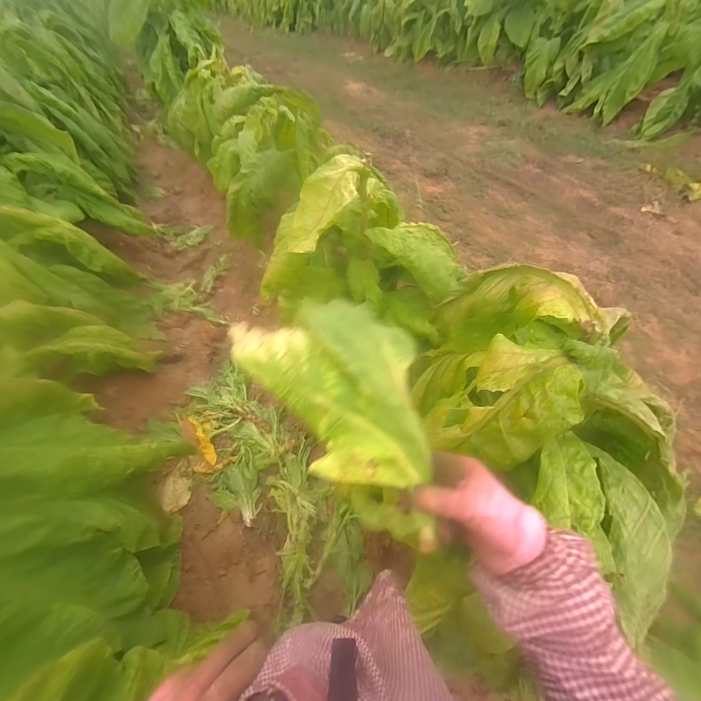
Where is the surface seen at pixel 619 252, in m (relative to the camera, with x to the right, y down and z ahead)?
(1.761, -0.643, 2.039)

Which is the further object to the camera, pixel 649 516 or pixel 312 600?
pixel 312 600

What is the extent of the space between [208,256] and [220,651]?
2516 mm

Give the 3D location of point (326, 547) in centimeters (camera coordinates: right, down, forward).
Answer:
(-8.5, 71.4, 113.3)

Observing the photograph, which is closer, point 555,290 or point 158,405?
point 555,290

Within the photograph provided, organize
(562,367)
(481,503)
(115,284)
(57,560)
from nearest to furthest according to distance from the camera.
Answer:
(481,503), (562,367), (57,560), (115,284)

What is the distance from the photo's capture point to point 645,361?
5.016ft

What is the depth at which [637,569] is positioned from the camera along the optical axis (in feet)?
1.58

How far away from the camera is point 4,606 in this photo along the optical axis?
0.56 metres

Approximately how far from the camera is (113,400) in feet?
4.23

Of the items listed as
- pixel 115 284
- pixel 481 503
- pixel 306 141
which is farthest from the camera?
pixel 115 284

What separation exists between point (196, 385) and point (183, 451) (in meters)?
0.67

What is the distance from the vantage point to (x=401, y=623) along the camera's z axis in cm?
50.2

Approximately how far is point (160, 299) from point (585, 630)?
2.13 m

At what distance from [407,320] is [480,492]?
2.313 feet

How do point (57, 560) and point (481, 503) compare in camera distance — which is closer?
point (481, 503)

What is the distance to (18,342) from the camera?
1.06 m

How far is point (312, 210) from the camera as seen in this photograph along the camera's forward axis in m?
0.85

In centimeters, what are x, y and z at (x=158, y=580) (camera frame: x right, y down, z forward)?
(-60.4, 72.4, 98.3)

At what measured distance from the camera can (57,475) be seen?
2.315 ft

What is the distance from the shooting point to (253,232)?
150.8 cm

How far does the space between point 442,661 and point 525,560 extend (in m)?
0.98

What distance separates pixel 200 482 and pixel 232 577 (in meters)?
0.37
